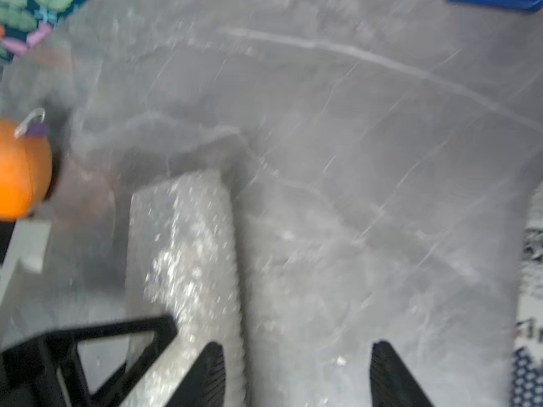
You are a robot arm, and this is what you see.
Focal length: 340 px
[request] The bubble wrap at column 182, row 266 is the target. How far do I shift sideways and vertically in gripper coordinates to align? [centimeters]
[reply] In the tool frame, pointing the fingers straight at the bubble wrap at column 182, row 266 calls for a shift of 7.9cm to the left and 8.5cm down.
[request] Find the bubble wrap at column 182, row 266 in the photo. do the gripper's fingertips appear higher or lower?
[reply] The gripper's fingertips are lower in the photo.
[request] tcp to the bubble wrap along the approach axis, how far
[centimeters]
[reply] The gripper's remaining advance to be level with the bubble wrap is 13.0cm.
